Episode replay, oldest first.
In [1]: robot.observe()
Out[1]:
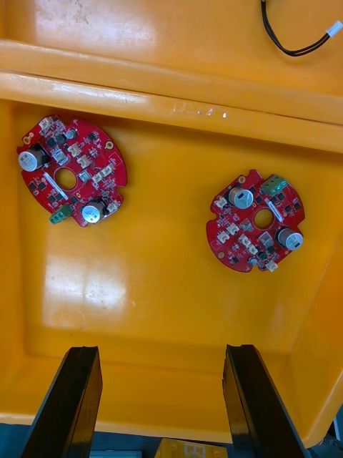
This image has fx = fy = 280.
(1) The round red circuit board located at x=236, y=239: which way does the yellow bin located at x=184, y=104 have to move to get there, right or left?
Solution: right
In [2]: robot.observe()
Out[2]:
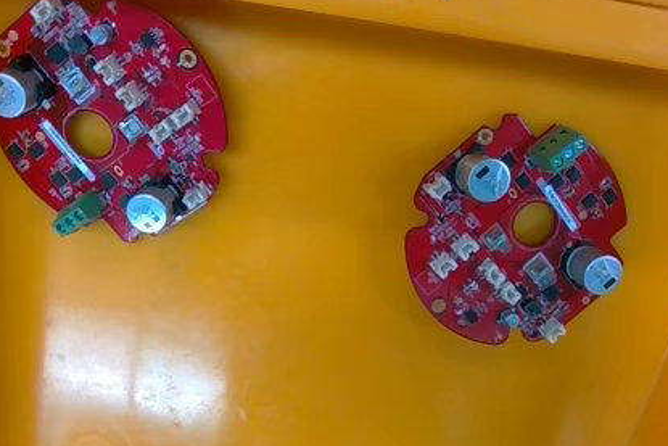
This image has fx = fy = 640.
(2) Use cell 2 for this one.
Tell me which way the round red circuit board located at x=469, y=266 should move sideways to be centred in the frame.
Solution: left
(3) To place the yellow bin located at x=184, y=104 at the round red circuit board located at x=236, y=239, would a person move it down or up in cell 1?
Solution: down
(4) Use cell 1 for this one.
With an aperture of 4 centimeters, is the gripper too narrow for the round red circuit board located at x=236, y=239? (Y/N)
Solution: Y
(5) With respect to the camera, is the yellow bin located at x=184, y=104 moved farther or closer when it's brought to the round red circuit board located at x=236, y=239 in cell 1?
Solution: farther
